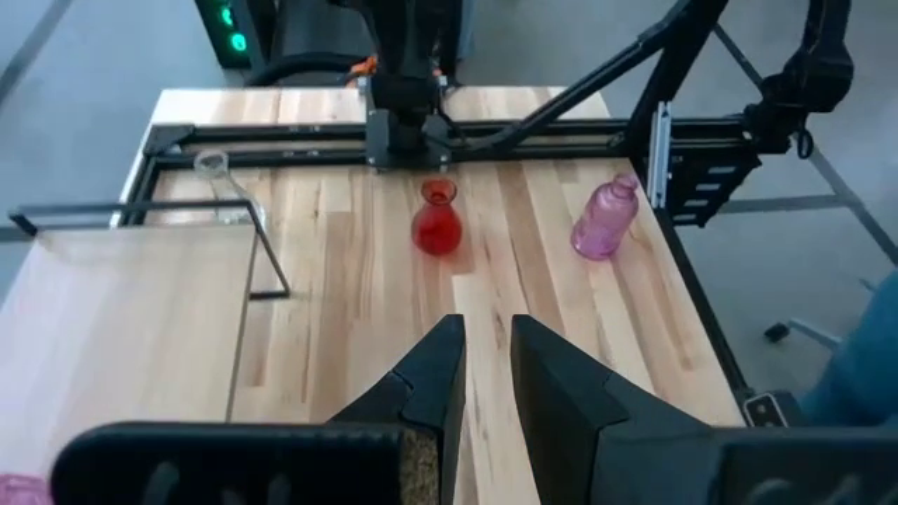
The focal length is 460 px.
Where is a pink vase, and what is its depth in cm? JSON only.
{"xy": [612, 205], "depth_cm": 55.9}
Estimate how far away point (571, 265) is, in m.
0.622
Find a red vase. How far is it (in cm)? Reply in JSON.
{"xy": [435, 223], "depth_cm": 57.7}
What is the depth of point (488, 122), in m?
0.749
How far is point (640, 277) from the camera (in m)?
0.620
